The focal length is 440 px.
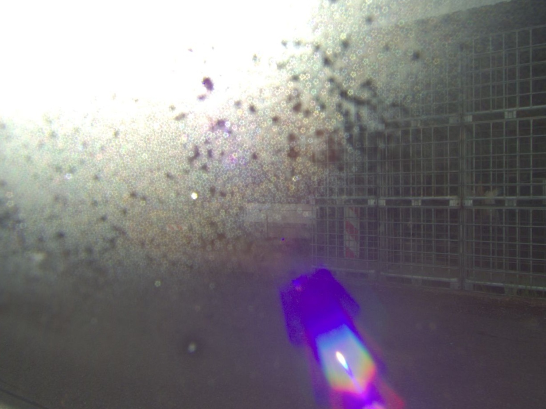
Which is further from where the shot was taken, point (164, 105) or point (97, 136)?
point (97, 136)

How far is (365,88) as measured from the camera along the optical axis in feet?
25.8

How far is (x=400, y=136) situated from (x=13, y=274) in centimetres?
734

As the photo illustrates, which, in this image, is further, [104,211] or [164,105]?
[164,105]

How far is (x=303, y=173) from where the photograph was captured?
69.3 feet

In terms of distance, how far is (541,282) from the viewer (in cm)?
630

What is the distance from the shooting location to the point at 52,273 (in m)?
7.85

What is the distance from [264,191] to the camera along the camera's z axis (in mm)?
13696

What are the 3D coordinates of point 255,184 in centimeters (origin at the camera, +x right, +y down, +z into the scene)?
(-62, -64, 1466)

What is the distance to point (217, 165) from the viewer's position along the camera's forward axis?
1514cm

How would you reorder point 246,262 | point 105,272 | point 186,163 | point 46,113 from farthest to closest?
point 46,113 → point 186,163 → point 246,262 → point 105,272

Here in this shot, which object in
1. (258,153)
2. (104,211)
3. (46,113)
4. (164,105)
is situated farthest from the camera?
(258,153)

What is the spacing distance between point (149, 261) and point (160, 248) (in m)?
1.92

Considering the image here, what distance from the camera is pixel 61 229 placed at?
496 inches

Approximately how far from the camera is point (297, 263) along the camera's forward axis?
8773mm

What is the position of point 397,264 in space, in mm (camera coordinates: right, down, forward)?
(2145, 1002, 7651)

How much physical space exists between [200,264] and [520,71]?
6.15m

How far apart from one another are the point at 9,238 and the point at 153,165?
546 cm

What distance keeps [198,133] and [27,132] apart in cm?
1105

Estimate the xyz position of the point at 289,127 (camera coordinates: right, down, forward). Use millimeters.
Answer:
(755, -3523, 20612)

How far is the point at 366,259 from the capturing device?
8.36 metres

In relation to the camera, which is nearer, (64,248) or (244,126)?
(64,248)

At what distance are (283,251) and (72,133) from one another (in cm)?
1859
